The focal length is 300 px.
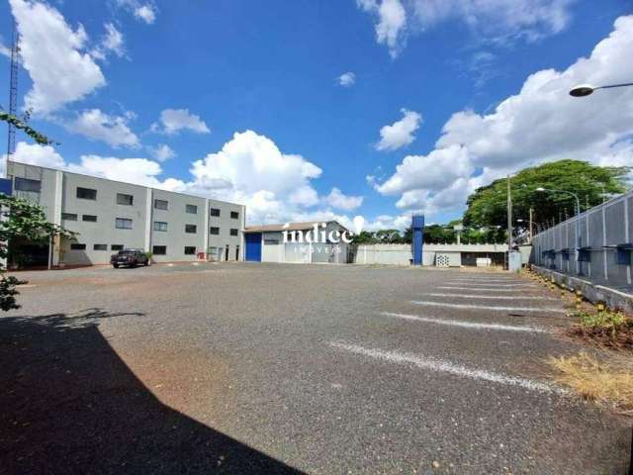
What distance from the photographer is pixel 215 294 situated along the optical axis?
34.5 ft

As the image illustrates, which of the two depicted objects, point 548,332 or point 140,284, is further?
point 140,284

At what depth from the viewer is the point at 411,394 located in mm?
3189

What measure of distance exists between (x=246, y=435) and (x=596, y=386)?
3.65 meters

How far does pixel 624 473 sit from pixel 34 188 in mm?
34336

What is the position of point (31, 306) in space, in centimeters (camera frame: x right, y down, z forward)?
(-769, 185, 814)

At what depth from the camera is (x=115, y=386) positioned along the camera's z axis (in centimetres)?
339

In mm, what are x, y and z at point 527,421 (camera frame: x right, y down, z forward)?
(1863, 1619, 2664)

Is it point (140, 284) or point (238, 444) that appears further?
point (140, 284)

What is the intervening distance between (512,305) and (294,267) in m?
20.3

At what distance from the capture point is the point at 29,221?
14.1 feet

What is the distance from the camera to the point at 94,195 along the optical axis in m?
28.5

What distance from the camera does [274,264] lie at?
3253 cm

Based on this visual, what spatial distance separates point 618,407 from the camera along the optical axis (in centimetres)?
287

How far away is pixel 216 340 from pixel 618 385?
532 cm

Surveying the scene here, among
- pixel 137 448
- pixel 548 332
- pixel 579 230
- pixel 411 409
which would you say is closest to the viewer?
pixel 137 448

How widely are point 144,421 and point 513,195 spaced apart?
4127 cm

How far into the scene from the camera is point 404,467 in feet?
6.93

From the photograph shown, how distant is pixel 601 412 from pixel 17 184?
34291mm

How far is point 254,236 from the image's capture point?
139ft

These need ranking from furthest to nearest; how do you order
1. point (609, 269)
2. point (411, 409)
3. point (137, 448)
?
point (609, 269)
point (411, 409)
point (137, 448)

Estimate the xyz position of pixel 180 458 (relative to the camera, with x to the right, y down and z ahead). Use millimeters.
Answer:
(-995, 1617, 2209)
